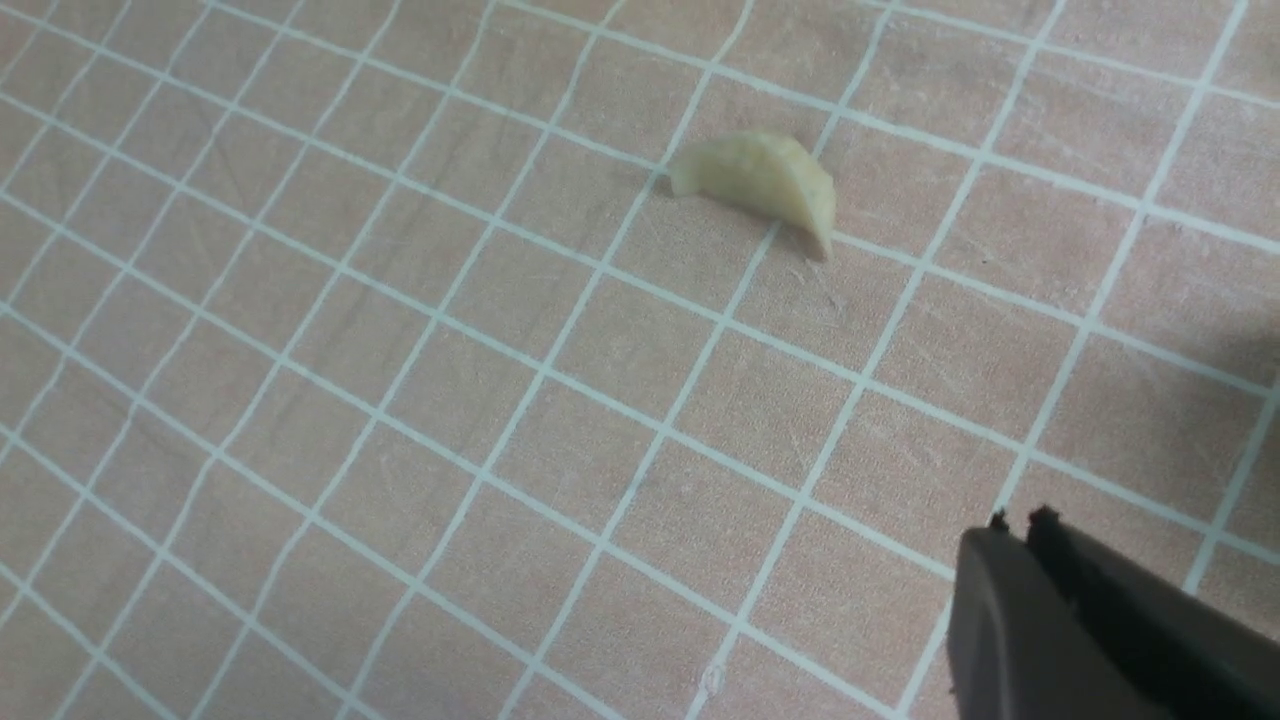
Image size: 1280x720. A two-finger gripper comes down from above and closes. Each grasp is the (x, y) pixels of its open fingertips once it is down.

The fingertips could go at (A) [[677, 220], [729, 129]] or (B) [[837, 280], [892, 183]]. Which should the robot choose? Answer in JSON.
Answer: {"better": "A", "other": "misses"}

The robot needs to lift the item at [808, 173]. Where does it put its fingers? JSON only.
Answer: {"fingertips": [[731, 227], [794, 122]]}

